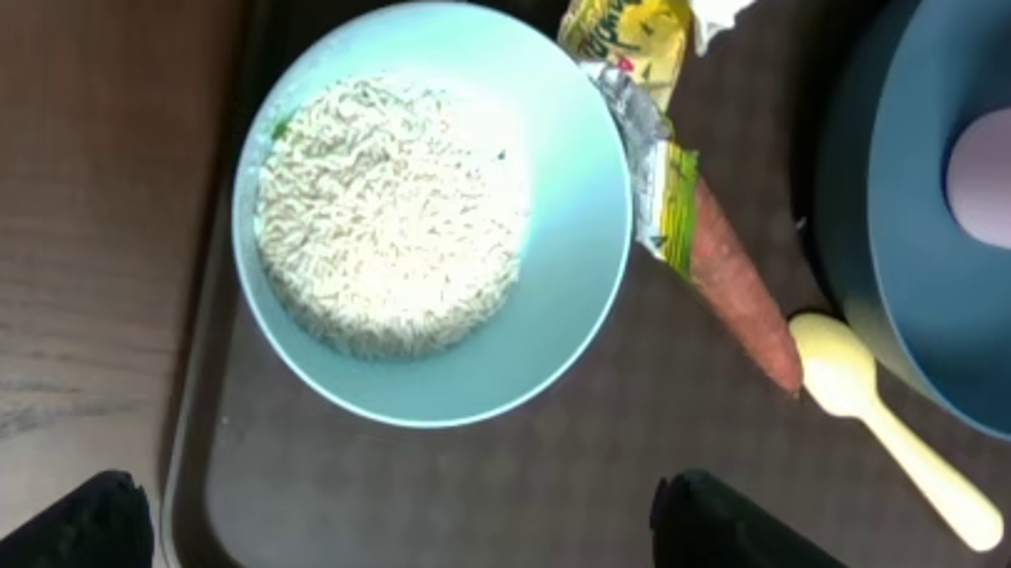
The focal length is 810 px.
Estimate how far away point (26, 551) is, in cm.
7.4
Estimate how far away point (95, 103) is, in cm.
24.2
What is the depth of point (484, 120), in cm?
26.4
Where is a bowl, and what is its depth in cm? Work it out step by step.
Pixel: (449, 41)
Endpoints: (432, 3), (432, 427)
Span in the image = 427 - 3 = 424 px
Actual span ≈ 11.9 cm
Distance from the camera = focal length × actual span / span in the image = 810 × 11.9 / 424 = 22.7 cm
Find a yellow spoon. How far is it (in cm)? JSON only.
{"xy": [835, 359], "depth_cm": 31.8}
